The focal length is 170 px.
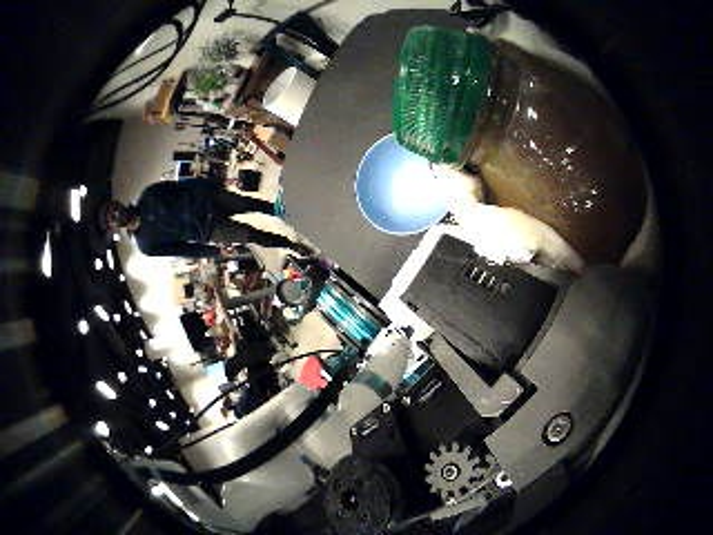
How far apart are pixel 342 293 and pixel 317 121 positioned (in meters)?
0.516

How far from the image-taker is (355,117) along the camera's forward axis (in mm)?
332

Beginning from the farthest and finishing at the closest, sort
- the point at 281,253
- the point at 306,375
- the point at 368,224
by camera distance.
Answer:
the point at 281,253, the point at 306,375, the point at 368,224

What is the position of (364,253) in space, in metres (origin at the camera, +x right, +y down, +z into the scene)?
(0.015, -0.026, 0.365)

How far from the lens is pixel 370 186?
28.6cm

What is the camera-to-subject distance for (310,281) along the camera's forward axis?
125.3 centimetres

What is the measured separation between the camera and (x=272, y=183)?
2118mm

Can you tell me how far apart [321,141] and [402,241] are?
34.8 cm

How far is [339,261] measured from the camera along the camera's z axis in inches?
16.00

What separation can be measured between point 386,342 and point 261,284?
2.304 metres

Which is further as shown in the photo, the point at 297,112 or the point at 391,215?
the point at 297,112

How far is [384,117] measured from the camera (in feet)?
0.968

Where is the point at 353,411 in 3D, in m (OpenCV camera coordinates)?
(-0.008, 0.268, 0.258)

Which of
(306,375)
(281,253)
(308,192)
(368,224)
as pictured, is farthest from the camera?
(281,253)

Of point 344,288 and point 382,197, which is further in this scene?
point 344,288

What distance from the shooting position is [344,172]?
0.371 m

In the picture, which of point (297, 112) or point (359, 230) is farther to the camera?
point (297, 112)

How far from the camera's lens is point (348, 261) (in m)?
0.391

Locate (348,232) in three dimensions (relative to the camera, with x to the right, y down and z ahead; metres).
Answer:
(-0.019, -0.072, 0.382)

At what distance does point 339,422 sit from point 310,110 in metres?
0.790

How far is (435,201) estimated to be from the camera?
0.255 meters

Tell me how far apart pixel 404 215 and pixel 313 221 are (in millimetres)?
256

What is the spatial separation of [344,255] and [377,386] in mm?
299
